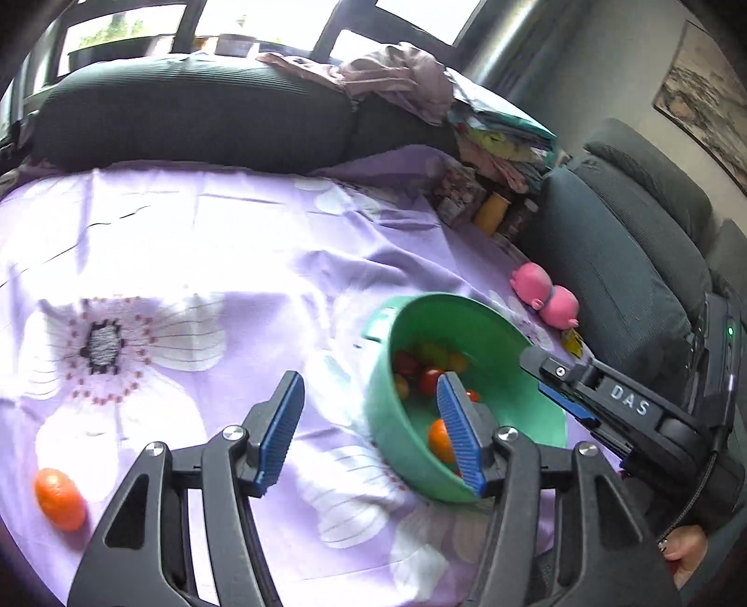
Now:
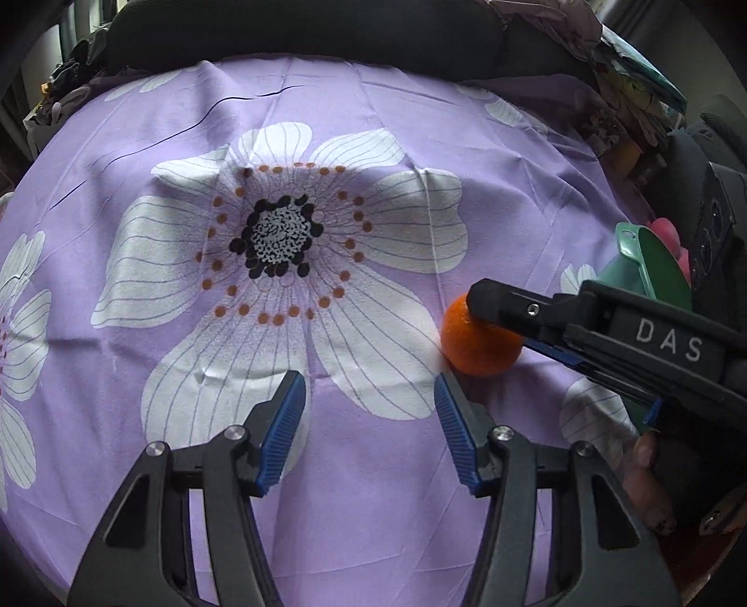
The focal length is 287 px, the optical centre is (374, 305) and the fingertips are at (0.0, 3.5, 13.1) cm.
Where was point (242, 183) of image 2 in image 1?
[84, 309]
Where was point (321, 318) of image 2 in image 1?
[125, 402]
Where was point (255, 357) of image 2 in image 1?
[91, 423]
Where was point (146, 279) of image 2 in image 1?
[38, 369]
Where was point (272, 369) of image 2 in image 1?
[99, 432]
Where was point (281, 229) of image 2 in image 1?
[104, 343]
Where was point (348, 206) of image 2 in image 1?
[142, 325]
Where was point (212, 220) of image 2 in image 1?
[69, 334]
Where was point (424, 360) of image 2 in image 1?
[185, 433]
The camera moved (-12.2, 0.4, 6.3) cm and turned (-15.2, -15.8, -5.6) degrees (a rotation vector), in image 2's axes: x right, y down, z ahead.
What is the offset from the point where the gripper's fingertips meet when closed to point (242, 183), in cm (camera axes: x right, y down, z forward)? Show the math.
Same point in image 1: (84, 309)
Lens distortion: too large to triangulate
Estimated depth ≈ 14.2 cm
Right of the camera ≈ -7.6 cm
Down from the camera ≈ -7.0 cm
Offset = (right, down, depth) - fingertips = (-7.6, -7.0, 14.2) - (0.0, 3.5, 13.1) = (-7.6, -10.5, 1.1) cm
Between the fingers? no
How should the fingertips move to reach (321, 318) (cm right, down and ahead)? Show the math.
Same point in image 1: (125, 402)
Lens distortion: too large to triangulate
Estimated depth ≈ 14.9 cm
Right of the camera = (x - centre x) * depth / focal length = (321 - 374) * 14.9 / 287 = -2.8 cm
Down from the camera = (y - centre y) * depth / focal length = (318 - 305) * 14.9 / 287 = 0.7 cm
Offset = (right, down, depth) - fingertips = (-2.8, 0.7, 14.9) - (0.0, 3.5, 13.1) = (-2.8, -2.8, 1.8) cm
Between the fingers? no
